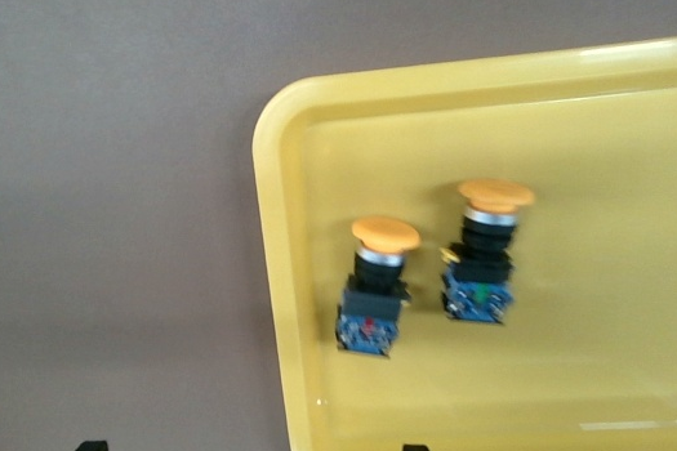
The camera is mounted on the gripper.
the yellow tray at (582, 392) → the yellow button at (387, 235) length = 18.4 centimeters.
